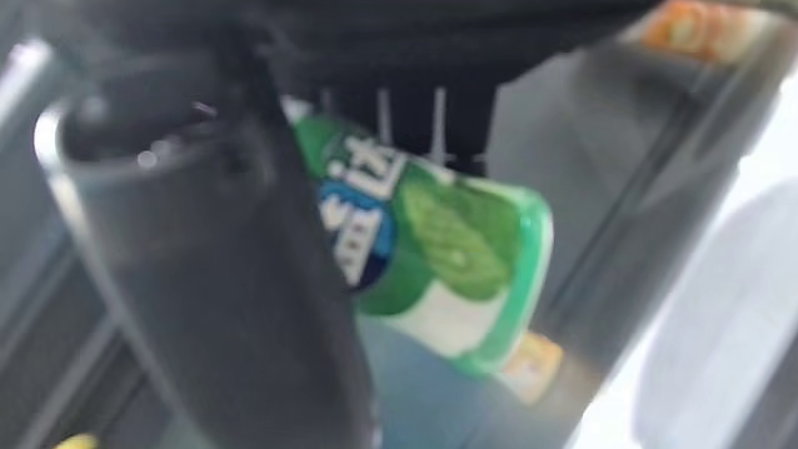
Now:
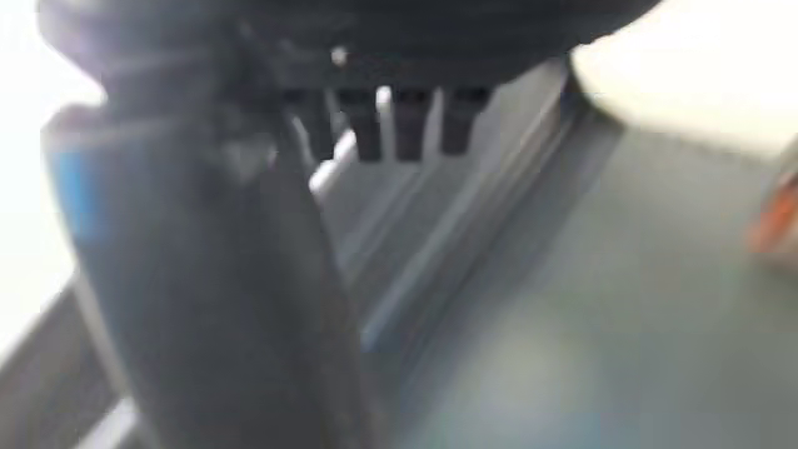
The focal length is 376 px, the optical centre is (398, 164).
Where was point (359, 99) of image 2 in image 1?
on the gripper
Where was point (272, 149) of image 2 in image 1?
moved
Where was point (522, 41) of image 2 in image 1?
on the gripper
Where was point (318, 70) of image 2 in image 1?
on the gripper
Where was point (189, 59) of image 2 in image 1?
moved
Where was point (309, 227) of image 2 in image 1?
on the gripper
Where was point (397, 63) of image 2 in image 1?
on the gripper
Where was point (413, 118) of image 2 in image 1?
on the gripper
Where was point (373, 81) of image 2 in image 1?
on the gripper
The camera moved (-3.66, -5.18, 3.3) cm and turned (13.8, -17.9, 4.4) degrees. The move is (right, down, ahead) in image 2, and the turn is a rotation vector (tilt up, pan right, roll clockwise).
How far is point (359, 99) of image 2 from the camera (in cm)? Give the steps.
Same point in image 1: it moves with the camera, so can't triangulate
Estimated depth: about 9.7 cm
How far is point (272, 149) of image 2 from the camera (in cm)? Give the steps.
Same point in image 1: it moved, so can't triangulate
Estimated depth: about 6.0 cm
